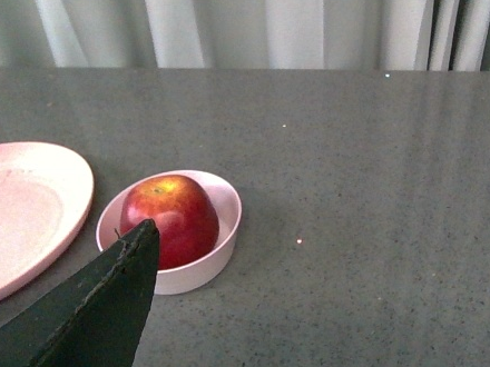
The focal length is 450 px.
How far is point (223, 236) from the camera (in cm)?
39.7
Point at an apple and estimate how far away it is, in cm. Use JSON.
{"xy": [173, 199], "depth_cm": 34.8}
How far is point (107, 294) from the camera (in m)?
0.077
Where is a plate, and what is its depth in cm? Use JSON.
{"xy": [19, 195], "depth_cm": 45.8}
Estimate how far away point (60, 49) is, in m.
0.734
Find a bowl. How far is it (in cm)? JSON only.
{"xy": [183, 278], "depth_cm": 33.8}
